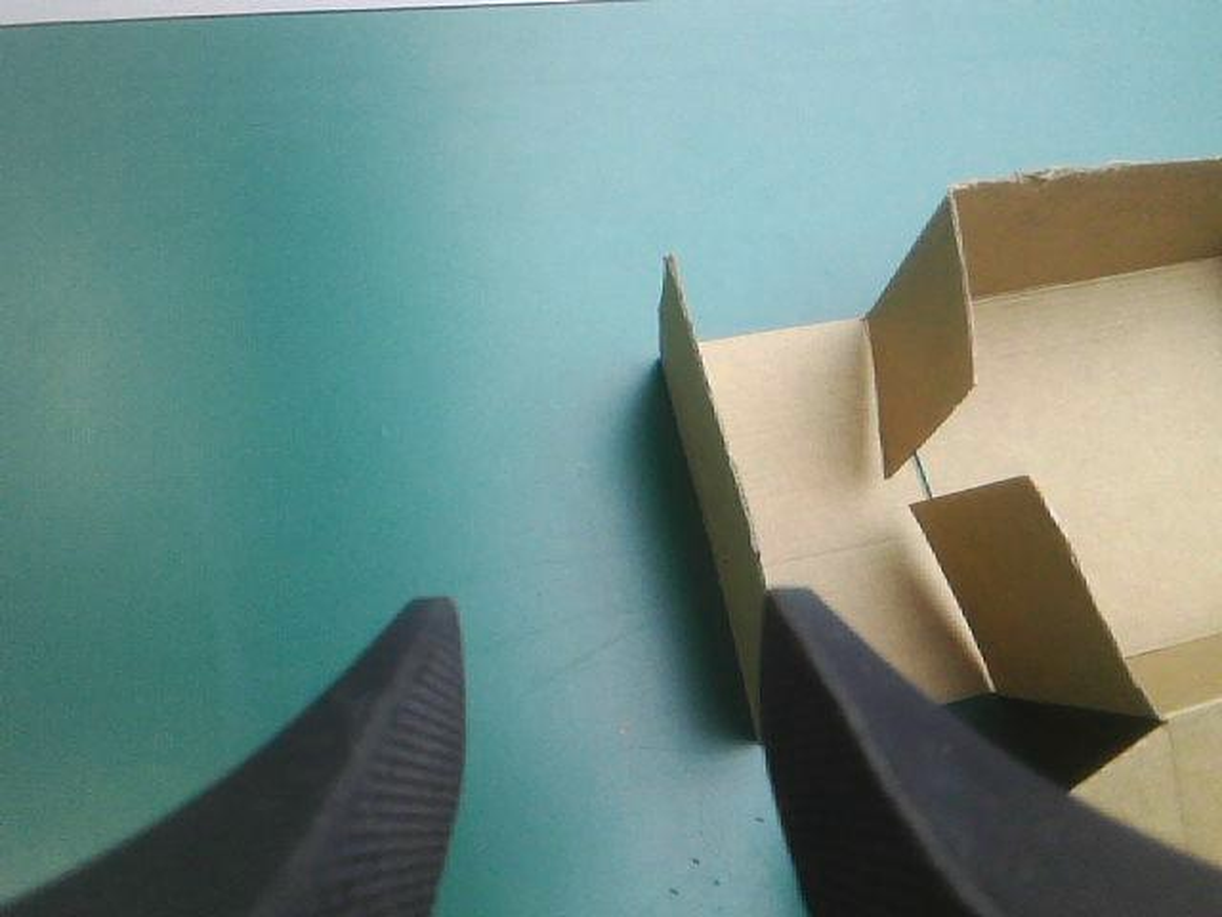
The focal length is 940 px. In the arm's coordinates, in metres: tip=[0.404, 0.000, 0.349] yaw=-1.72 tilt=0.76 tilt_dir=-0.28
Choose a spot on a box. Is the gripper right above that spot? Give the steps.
Box: at (982, 459)
Spot straight below the gripper: (527, 758)
Error right in the image ≈ 0.205 m
Error up in the image ≈ 0.124 m
Image right, in the arm's axes = (cos(yaw), sin(yaw)) = (cos(-1.72), sin(-1.72)) = (-0.149, -0.989)
Image up, in the arm's axes = (-sin(yaw), cos(yaw)) = (0.989, -0.149)
Move = error right × image right + error up × image up = 0.205 × (-0.149, -0.989) + 0.124 × (0.989, -0.149) = (0.092, -0.221) m
Goal = tip + move = (0.404, 0.000) + (0.092, -0.221) = (0.496, -0.221) m
Distance to move = √(0.092² + (-0.221)²) = 0.239 m
Lined up (within 0.02 m)? 0.239 ≥ 0.02, so no
